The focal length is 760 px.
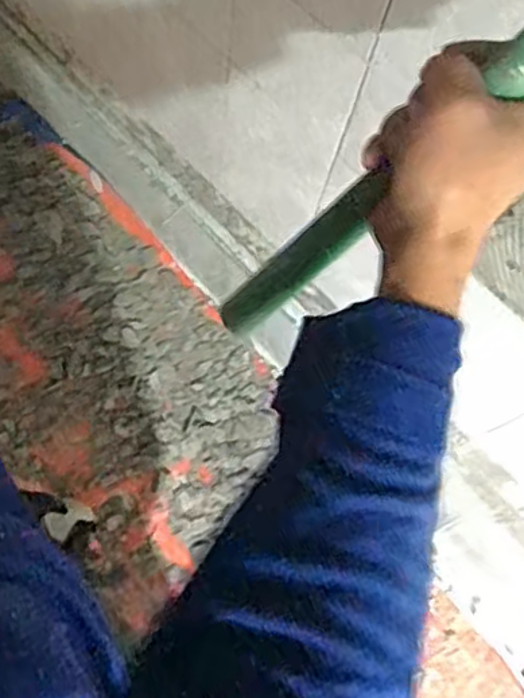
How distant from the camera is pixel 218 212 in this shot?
1.155 m

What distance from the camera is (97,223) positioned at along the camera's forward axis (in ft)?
5.026

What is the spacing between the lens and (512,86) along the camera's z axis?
1.102ft

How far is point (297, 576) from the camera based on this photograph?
1.099ft

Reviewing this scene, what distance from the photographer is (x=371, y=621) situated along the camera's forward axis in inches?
12.74

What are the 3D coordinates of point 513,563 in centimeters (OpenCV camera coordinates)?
(42.0, 34.3, 139.9)

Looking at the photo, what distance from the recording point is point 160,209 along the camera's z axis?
152.5 centimetres

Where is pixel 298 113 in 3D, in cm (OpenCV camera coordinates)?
(3.5, -22.2, 69.4)

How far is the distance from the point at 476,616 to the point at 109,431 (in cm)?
70.6

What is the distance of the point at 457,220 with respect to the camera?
1.104 ft

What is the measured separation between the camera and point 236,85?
764 millimetres

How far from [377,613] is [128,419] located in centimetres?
117.1

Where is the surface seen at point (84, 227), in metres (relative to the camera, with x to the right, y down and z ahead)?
(-0.363, -0.251, 1.532)

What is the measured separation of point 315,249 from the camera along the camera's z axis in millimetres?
422

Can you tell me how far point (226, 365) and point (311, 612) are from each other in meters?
1.157
